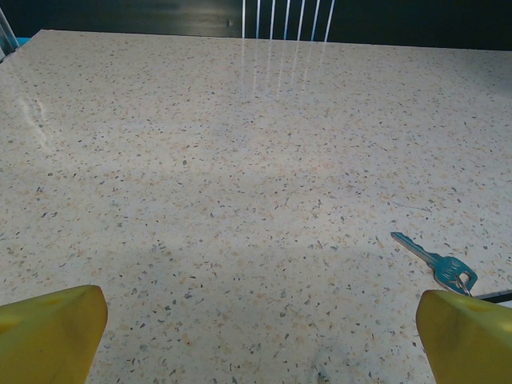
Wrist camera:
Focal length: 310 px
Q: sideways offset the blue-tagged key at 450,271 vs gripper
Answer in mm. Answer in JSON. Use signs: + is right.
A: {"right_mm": 118}
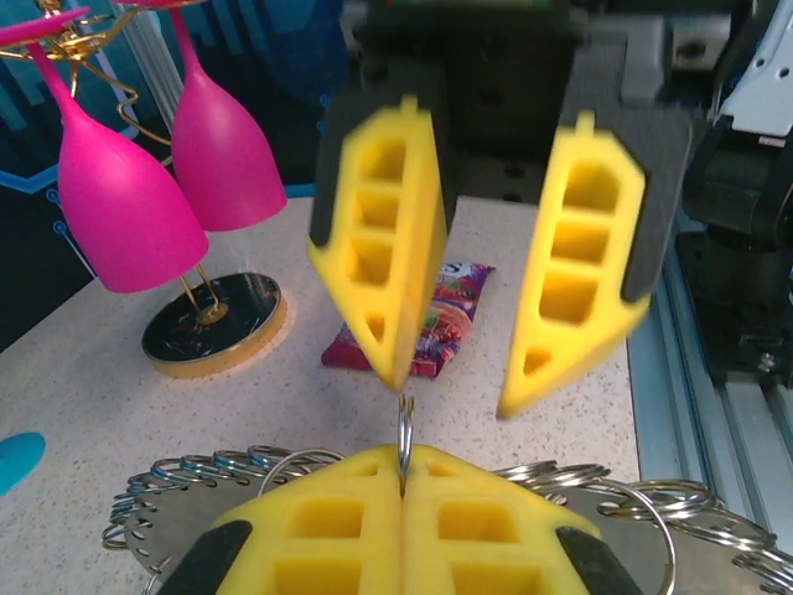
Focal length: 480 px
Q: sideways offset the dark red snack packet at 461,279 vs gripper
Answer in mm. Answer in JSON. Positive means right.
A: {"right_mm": 56}
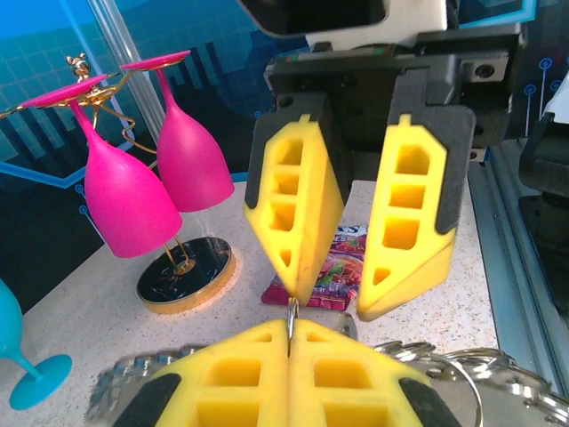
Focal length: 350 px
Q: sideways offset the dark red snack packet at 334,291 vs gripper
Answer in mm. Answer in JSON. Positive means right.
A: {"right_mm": 53}
